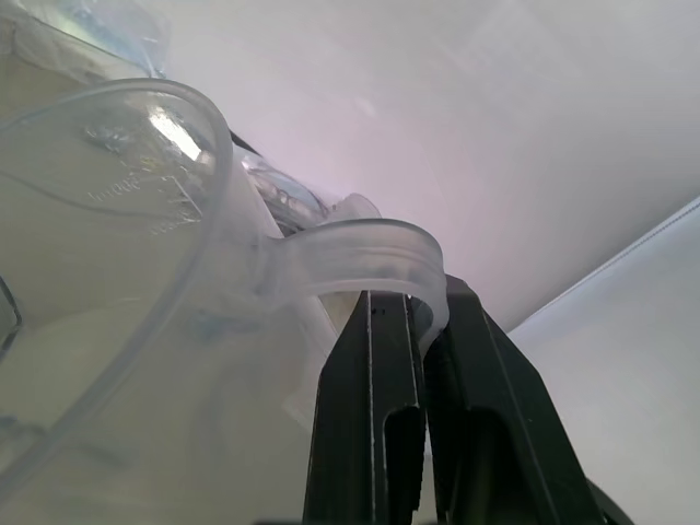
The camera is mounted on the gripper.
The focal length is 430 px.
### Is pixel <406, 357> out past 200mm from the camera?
no

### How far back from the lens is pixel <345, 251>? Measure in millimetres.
79

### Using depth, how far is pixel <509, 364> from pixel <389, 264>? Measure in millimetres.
26

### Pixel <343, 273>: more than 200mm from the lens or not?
no

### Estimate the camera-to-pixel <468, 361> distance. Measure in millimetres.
68

